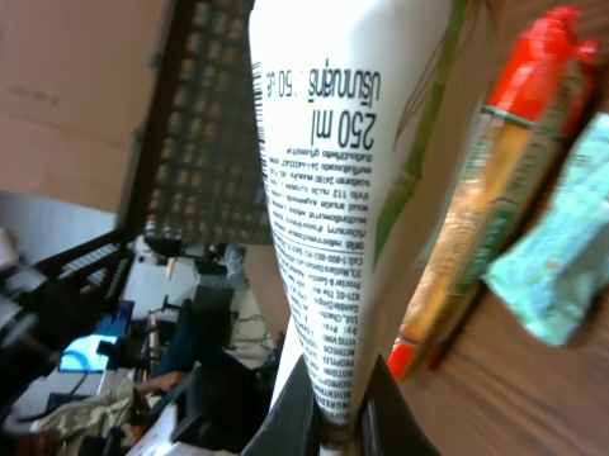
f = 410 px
[request] Please report the distance between the lens and the point at (173, 66). (in centimeters)
[reply] 54.4
[request] Which is the closer of the two, the point at (599, 329) or the point at (462, 421)?
[reply] point at (599, 329)
[request] Does the gap between the lens and the point at (495, 300) exceed 10 centimetres? (yes/no)
[reply] yes
[request] What distance separates the point at (563, 103) from the camera? (in centimeters)
[reply] 24.3
[request] How far is the point at (85, 298) beyond the point at (486, 136) as seen from the camera? (in centimeters)
[reply] 12.1
